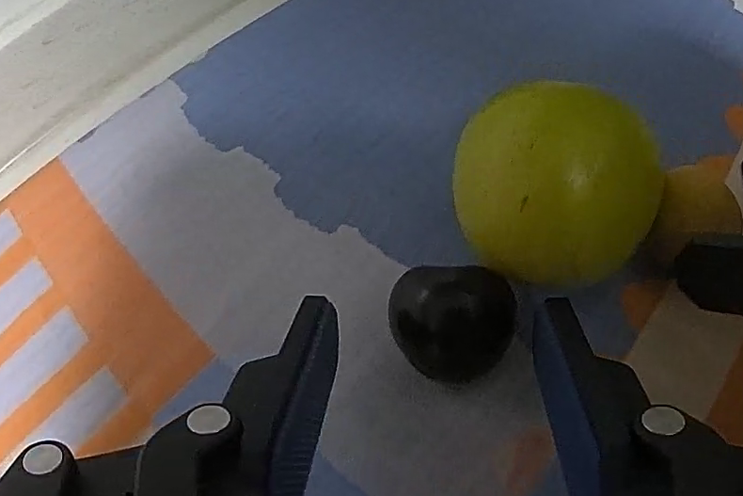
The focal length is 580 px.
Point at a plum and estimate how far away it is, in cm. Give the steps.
Position in the image: (453, 322)
Edge pixels: (388, 325), (516, 325)
Size in pixels = 516 - 388 = 128 px
Actual size: about 2.8 cm
Distance from the camera = focal length * actual size / size in pixels = 580 * 2.8 / 128 = 12.7 cm
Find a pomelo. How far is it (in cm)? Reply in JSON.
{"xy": [557, 183], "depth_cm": 11.5}
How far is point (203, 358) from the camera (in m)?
0.132
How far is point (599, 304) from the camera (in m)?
0.139
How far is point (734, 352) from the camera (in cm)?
12.6
